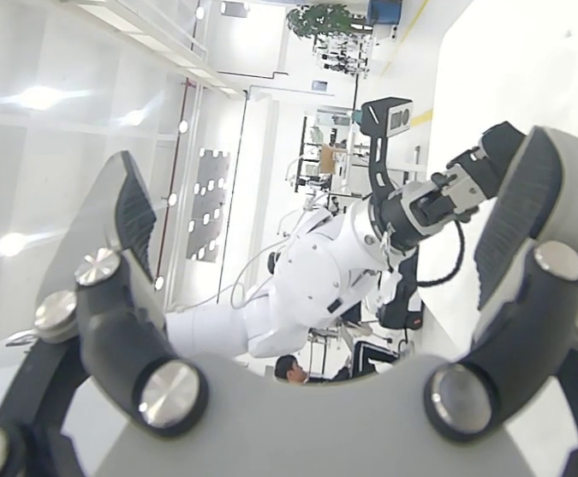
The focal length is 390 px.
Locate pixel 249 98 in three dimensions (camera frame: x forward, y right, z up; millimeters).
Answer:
(6438, -694, 2495)

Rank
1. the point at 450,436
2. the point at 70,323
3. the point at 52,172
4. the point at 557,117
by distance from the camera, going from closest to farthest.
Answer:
the point at 450,436 < the point at 70,323 < the point at 557,117 < the point at 52,172

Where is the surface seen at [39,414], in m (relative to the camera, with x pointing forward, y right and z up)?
(0.081, -0.042, -0.027)

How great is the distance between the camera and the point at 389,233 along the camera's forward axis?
0.376m

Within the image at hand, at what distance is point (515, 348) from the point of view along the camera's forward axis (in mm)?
69

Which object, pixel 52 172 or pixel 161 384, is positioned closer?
pixel 161 384

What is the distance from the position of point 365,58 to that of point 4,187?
197.54 inches

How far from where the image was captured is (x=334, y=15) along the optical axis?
16.716 ft

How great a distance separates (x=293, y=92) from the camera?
6213 millimetres

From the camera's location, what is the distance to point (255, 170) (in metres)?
6.803

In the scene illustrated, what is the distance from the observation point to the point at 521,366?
0.068m

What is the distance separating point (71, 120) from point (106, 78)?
747 millimetres

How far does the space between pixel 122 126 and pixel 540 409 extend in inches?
239.97

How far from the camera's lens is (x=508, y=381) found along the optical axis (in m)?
0.067

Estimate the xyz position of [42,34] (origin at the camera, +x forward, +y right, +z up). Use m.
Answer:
(4.113, -2.834, 2.329)

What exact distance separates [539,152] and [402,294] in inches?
126.74

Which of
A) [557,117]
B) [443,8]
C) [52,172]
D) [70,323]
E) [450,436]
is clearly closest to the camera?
[450,436]

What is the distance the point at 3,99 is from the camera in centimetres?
408.2

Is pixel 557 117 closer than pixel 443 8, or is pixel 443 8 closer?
pixel 557 117

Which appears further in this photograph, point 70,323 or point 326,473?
point 70,323

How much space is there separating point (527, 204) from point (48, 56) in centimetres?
551.2

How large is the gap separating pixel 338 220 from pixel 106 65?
18.712 feet

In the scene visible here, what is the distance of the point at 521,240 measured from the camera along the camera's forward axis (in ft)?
0.266
